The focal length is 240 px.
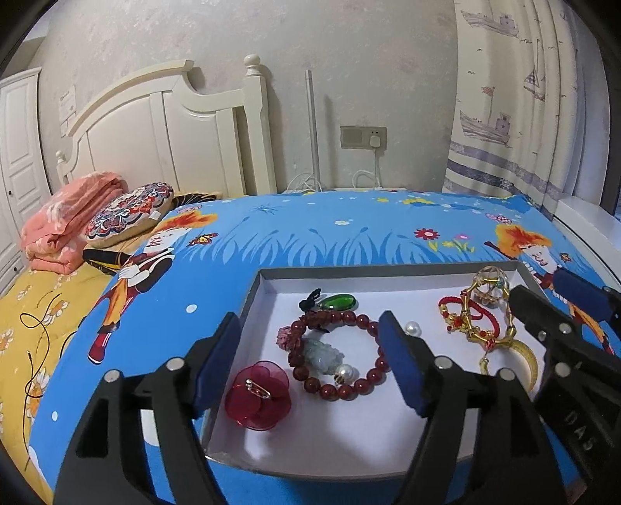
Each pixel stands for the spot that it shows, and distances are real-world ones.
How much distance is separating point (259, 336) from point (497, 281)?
0.216m

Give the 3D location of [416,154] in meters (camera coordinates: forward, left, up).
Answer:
(0.814, -0.416, 0.395)

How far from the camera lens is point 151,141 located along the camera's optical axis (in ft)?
2.628

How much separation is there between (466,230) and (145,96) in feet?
3.954

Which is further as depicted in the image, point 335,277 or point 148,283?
point 148,283

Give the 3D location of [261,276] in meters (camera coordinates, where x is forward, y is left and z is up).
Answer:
(0.222, 0.046, -0.020)

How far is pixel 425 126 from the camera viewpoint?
0.743m

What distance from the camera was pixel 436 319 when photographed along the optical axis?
188 mm

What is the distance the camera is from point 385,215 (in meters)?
0.362

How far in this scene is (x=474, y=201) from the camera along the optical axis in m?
0.409

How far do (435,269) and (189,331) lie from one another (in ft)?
0.800

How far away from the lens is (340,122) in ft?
2.555

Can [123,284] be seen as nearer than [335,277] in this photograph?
No

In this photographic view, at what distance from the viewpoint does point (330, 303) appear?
0.689ft

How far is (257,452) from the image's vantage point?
0.113m

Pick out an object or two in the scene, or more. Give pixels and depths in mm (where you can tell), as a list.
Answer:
- bedsheet (291,233): 338 mm
- pendant (342,302): 209 mm
- brooch (258,394): 128 mm
- tray (349,447): 113 mm
- bracelet (342,354)

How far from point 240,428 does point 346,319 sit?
4.71 inches

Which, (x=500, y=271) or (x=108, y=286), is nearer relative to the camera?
(x=500, y=271)
